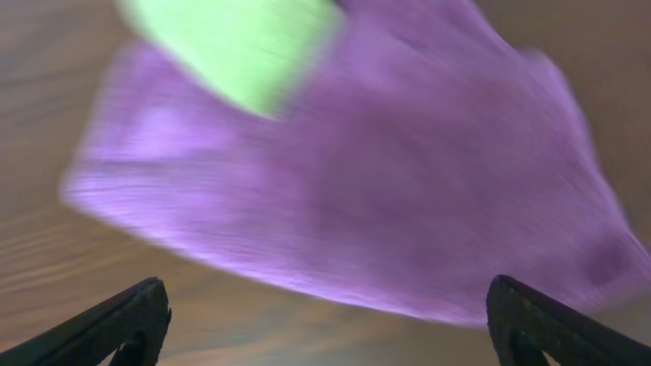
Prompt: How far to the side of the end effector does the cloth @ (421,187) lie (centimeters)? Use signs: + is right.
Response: +5.5

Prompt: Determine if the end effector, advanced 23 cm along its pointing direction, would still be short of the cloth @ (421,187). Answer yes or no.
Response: No

